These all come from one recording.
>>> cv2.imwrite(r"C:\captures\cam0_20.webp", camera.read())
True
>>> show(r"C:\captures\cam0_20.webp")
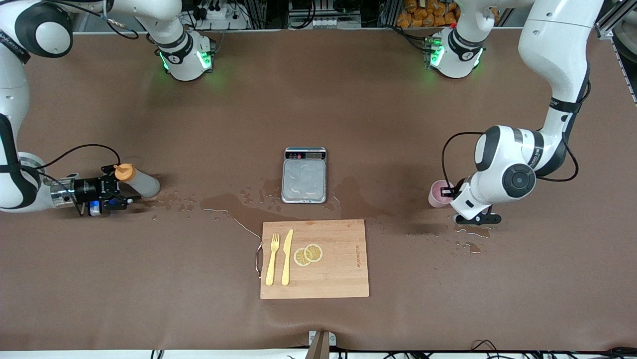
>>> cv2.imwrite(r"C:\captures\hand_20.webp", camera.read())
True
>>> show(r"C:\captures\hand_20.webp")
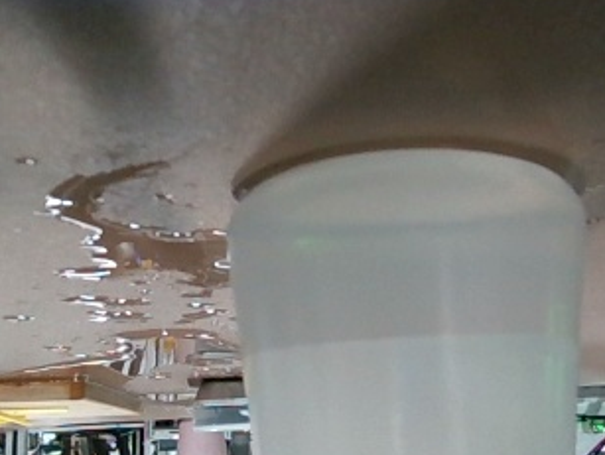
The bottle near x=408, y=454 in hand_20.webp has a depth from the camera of 12 cm.
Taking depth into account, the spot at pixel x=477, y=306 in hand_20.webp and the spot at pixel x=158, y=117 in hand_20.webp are 6 cm apart.
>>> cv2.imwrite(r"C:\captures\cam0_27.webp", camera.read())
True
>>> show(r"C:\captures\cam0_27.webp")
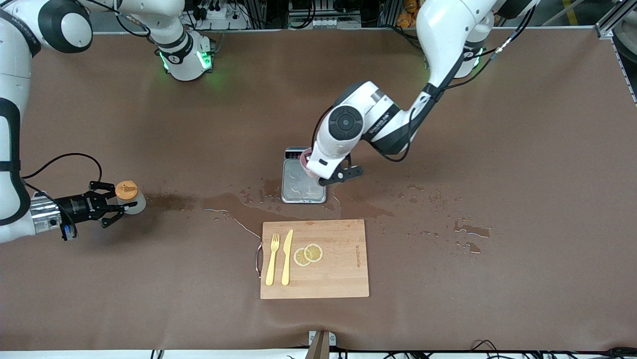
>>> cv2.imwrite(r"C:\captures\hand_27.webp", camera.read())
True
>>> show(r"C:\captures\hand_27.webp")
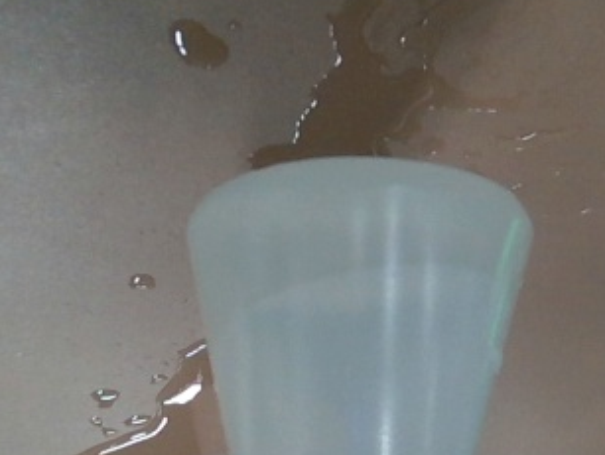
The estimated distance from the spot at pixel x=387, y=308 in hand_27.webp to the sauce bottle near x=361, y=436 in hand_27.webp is 2 cm.
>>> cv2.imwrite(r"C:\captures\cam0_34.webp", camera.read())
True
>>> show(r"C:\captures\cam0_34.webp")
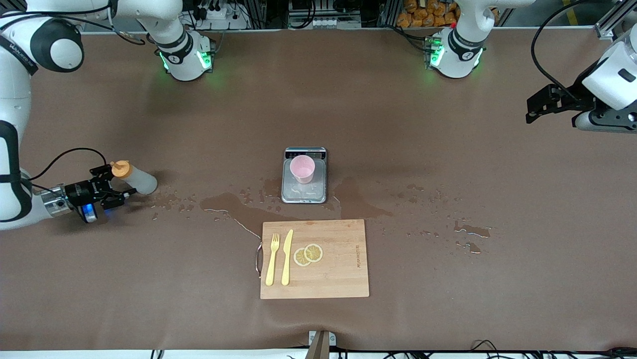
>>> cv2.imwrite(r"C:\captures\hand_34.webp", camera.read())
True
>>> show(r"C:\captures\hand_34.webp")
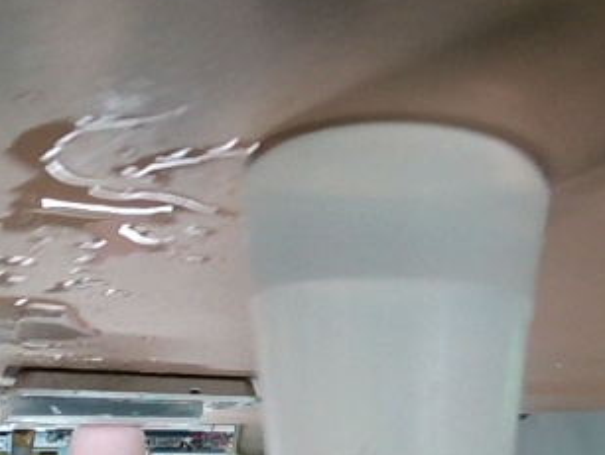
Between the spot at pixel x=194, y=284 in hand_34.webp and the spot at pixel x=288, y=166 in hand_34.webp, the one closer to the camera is the spot at pixel x=288, y=166 in hand_34.webp.
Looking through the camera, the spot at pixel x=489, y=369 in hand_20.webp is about 12 cm away.
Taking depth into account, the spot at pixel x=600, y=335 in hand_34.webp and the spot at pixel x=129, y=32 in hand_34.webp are 36 cm apart.
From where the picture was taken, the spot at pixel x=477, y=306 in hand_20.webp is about 12 cm away.
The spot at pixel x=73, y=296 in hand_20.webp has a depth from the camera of 25 cm.
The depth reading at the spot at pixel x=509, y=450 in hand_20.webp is 12 cm.
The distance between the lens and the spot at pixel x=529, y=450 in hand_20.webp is 12 cm.
